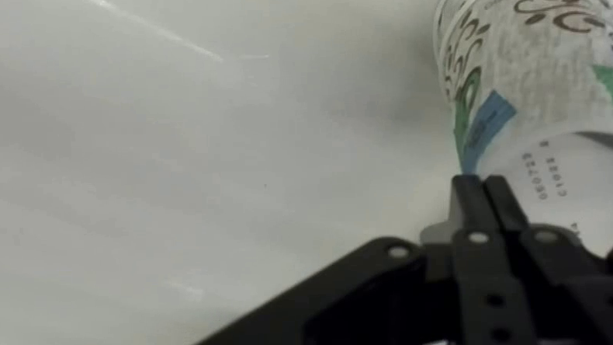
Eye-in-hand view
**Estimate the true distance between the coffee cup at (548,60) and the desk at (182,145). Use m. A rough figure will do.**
Around 0.21 m, point to point.

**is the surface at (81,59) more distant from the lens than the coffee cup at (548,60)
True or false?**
True

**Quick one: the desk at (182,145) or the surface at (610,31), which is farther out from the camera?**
My answer is the desk at (182,145).

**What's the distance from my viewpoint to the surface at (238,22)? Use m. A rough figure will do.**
Approximately 0.29 m.

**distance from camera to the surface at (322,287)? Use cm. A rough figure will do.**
Somewhere near 11 cm.

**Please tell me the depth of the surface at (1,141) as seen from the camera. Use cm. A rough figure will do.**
Looks like 32 cm.

